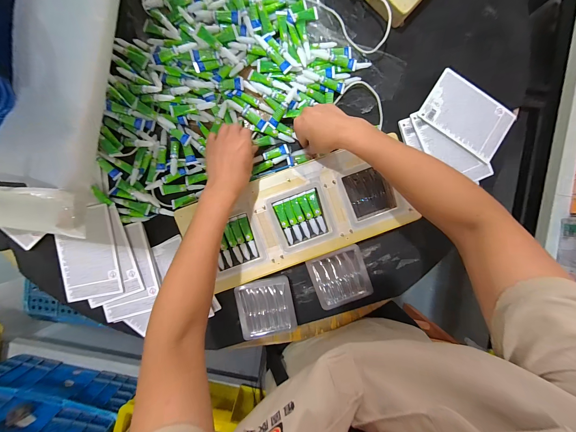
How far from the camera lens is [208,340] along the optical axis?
1.640 ft

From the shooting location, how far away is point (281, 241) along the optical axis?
0.450 m

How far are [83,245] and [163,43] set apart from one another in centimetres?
39.7

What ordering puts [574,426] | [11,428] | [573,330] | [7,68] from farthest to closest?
[11,428] > [7,68] > [573,330] > [574,426]

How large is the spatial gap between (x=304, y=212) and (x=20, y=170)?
0.390 m

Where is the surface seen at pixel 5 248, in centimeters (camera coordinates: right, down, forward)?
(-53.9, 6.3, 47.0)

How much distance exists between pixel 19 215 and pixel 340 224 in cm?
45.8

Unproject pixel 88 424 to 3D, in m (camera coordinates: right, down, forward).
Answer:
(-0.432, 0.453, 0.535)

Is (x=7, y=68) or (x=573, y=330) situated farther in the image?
(x=7, y=68)

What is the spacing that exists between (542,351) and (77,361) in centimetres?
98.1

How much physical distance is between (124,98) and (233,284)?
0.386 metres

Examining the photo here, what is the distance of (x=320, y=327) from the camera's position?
1.689 ft

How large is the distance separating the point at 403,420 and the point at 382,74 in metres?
0.525

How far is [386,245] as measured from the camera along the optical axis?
19.84 inches

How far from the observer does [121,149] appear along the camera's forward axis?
45.5cm

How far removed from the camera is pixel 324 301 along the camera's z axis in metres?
0.477

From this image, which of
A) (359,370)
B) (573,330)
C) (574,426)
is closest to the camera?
(574,426)

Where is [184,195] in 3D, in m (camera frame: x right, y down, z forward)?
(-0.198, -0.039, 0.473)

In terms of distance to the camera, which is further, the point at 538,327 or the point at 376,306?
the point at 376,306

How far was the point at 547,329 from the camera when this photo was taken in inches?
7.56

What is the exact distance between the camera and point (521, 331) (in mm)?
203

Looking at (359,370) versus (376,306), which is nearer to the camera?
(359,370)

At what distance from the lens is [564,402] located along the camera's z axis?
0.155m
